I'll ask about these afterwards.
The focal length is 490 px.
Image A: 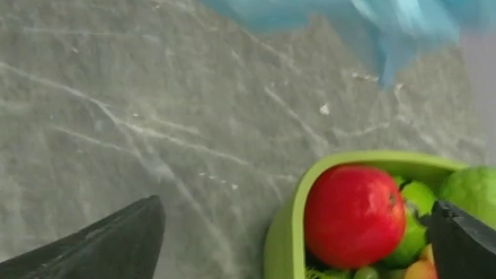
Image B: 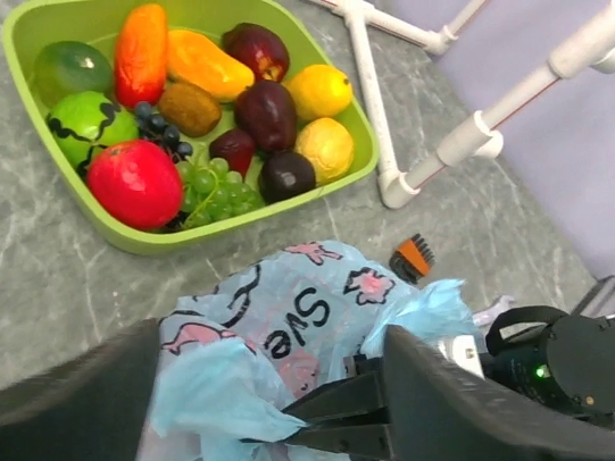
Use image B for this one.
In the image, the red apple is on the left.
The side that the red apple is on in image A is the right.
